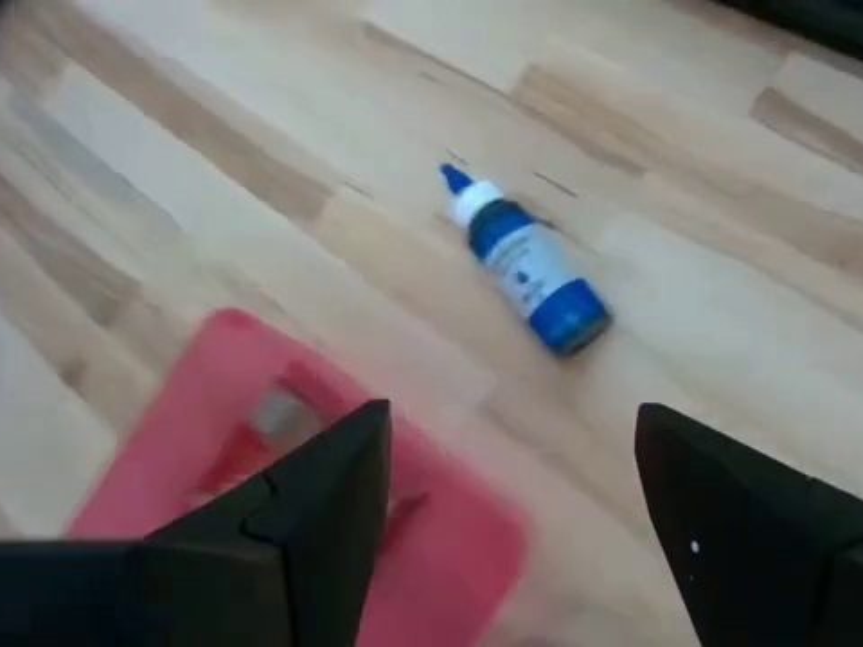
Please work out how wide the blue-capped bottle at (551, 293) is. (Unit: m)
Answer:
0.034 metres
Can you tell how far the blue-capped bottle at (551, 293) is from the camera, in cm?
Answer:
27.0 centimetres
